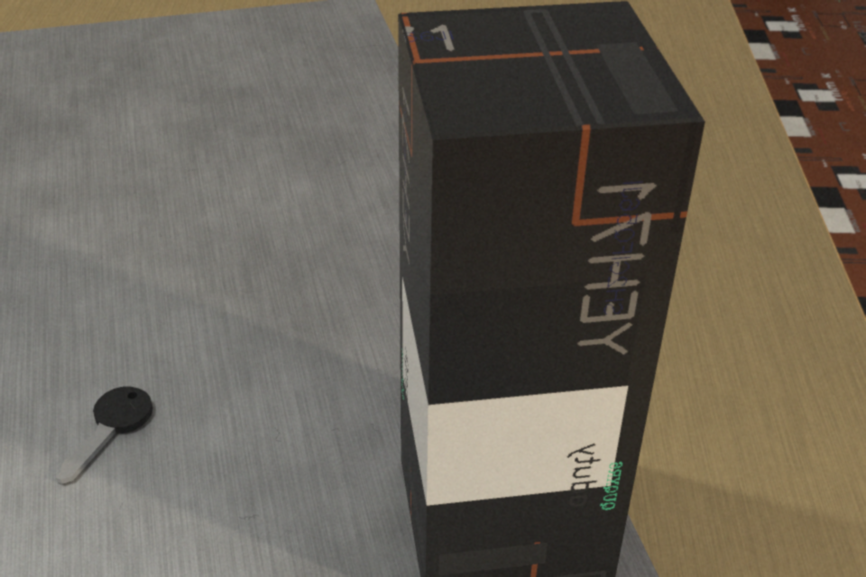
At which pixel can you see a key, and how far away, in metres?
(109,422), 0.437 metres

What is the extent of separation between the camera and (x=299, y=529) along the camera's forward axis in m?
0.40

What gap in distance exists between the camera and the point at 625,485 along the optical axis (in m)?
0.35

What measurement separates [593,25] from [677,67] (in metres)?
0.39

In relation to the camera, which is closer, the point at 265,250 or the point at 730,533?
the point at 730,533

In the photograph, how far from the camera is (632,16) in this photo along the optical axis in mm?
309

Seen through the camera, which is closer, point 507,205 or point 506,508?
point 507,205

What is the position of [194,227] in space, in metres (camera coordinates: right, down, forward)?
(-0.116, -0.030, 0.542)

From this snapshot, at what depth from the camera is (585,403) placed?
0.33 metres

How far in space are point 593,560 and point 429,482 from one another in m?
0.07

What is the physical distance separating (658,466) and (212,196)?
0.27 metres

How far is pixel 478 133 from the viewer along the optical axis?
0.26 m

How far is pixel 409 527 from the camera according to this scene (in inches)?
15.91

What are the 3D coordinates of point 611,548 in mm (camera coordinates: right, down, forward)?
(60, 87, 373)

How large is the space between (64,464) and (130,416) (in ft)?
0.10

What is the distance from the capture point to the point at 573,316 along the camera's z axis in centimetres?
30.2

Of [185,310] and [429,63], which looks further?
[185,310]

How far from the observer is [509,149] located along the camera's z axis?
0.868 feet
